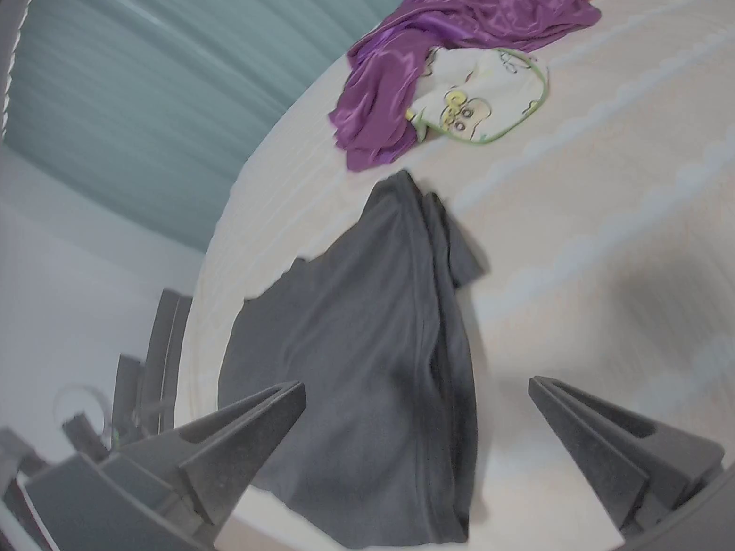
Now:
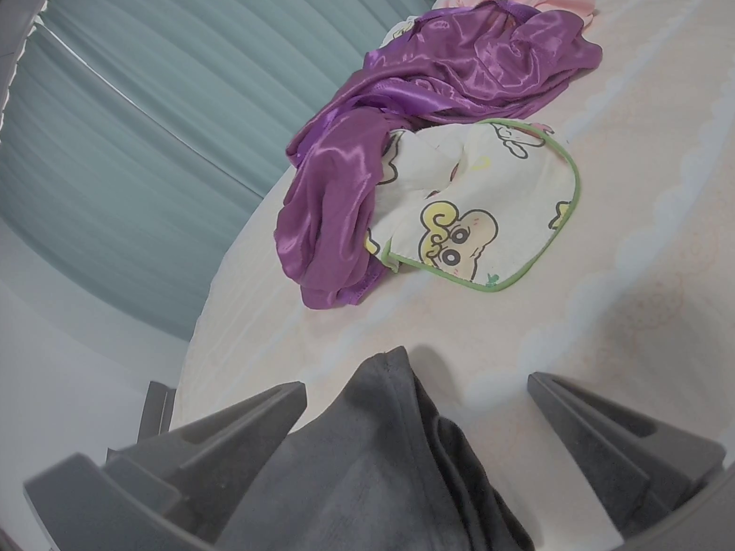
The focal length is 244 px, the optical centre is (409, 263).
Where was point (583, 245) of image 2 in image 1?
[540, 123]
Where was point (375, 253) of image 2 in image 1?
[412, 119]
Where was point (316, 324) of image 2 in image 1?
[354, 182]
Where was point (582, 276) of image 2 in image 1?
[535, 138]
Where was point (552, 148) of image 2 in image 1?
[535, 70]
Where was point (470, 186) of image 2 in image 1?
[477, 85]
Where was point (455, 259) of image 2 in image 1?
[462, 127]
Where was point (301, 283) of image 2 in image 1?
[349, 147]
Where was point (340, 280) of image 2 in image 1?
[383, 139]
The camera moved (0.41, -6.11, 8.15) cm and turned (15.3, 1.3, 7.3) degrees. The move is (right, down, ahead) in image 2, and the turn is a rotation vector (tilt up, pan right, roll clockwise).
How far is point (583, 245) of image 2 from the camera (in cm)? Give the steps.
Match in image 1: (540, 123)
Lens distortion: too large to triangulate
Estimated depth ≈ 9.3 cm
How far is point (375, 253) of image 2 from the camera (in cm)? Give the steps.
Match in image 1: (412, 119)
Lens distortion: too large to triangulate
Estimated depth ≈ 12.6 cm
